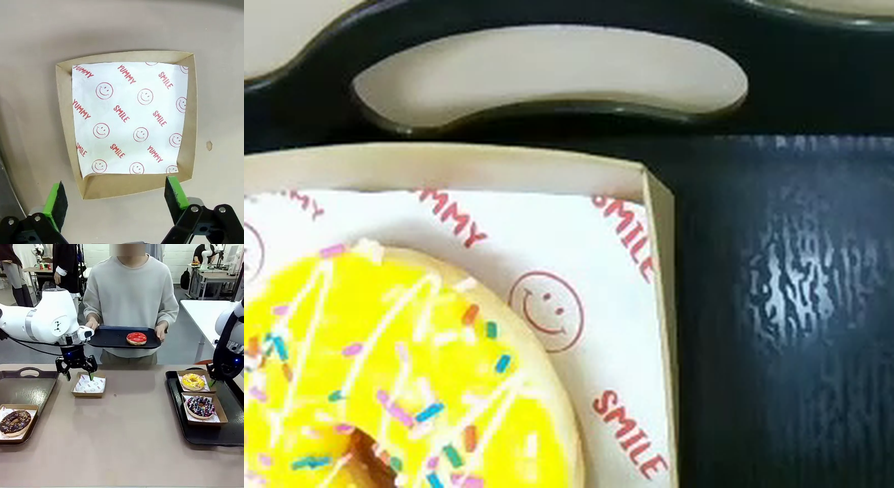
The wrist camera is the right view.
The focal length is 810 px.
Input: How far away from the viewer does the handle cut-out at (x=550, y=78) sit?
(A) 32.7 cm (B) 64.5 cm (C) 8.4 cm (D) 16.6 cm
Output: D
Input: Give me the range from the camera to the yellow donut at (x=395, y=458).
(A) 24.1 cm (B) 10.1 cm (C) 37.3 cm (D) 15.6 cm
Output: D
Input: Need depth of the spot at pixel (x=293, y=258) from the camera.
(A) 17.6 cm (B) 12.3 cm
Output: A
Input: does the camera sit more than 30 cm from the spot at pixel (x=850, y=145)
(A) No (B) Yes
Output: A
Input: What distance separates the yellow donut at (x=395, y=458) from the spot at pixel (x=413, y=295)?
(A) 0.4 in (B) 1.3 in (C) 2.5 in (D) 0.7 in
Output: B
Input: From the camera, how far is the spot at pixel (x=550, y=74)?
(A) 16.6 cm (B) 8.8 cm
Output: A
